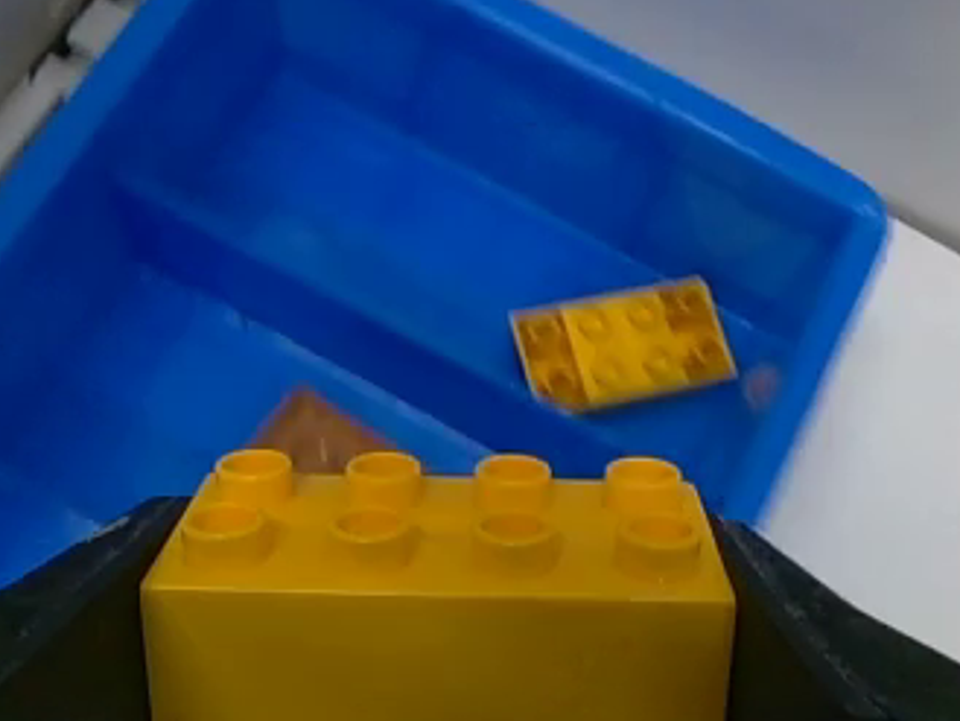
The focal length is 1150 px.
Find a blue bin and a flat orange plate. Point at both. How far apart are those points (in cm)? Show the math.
Blue bin: at (287, 83), depth ≈ 37.9 cm
Flat orange plate: at (622, 345), depth ≈ 34.9 cm
Gap across the image ≈ 13.9 cm
Depth gap = 37.9 − 34.9 = 3.0 cm
Straight-line distance = √(gap across the image² + depth gap²) = √(13.9² + 3.0²) = 14.2 cm
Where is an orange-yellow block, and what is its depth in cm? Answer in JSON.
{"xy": [442, 608], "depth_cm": 11.7}
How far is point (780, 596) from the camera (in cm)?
11.1
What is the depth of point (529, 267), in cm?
37.2
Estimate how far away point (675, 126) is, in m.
0.31
